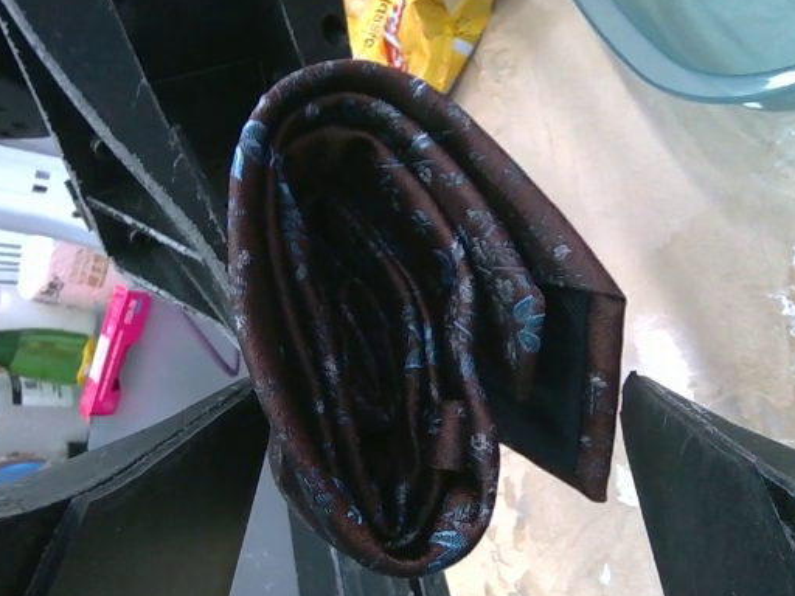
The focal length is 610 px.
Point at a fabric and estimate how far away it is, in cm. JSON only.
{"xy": [427, 314], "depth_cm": 12.7}
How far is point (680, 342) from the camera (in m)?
0.321
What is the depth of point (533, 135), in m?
0.420
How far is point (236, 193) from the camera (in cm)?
10.5
